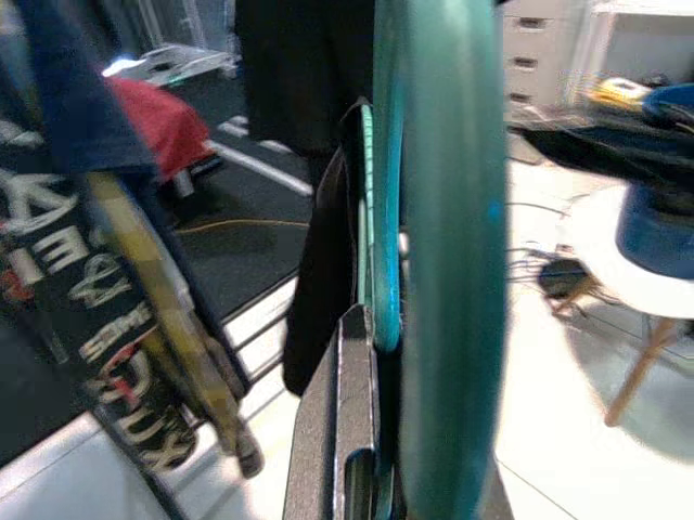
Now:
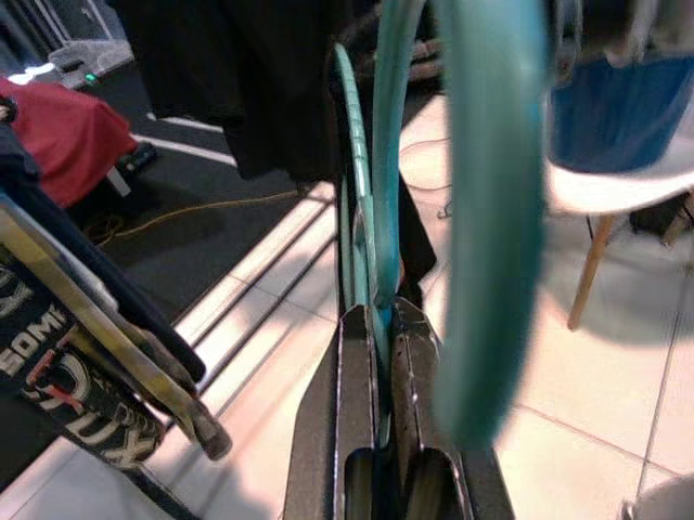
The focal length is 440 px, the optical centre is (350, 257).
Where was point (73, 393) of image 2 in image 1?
[134, 389]
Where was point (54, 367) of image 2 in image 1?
[126, 361]
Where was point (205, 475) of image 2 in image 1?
[212, 489]
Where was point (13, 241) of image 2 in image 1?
[129, 238]
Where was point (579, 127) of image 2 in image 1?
[656, 225]
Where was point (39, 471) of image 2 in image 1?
[55, 446]
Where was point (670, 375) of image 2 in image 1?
out of view
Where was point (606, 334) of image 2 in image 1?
[646, 439]
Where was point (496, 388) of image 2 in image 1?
on the gripper
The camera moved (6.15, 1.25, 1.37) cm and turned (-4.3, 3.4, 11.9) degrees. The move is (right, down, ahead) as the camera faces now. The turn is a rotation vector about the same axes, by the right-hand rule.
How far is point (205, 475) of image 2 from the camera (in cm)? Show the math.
Same point in image 1: (212, 489)
Lens distortion: small
Without the rotation = (212, 489) rotated by (4.3, -3.4, -11.9) degrees = (236, 477)
Parallax in x = 236 - 205 = 31 px
Pixels from centre = 236 - 350 = -114 px
Depth = (focal length * move right - pixels from centre * move ahead) / parallax = (440 * 6.15 - (-114) * 1.37) / 31 = (2706 - (-156.18)) / 31 = 2862.18 / 31 = 92.3 cm
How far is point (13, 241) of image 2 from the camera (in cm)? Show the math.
Same point in image 1: (129, 238)
Lens distortion: small
Without the rotation = (129, 238) rotated by (4.3, -3.4, -11.9) degrees = (92, 254)
Parallax in x = 92 - 13 = 79 px
Pixels from centre = 92 - 350 = -258 px
Depth = (focal length * move right - pixels from centre * move ahead) / parallax = (440 * 6.15 - (-258) * 1.37) / 79 = (2706 - (-353.46)) / 79 = 3059.46 / 79 = 38.7 cm
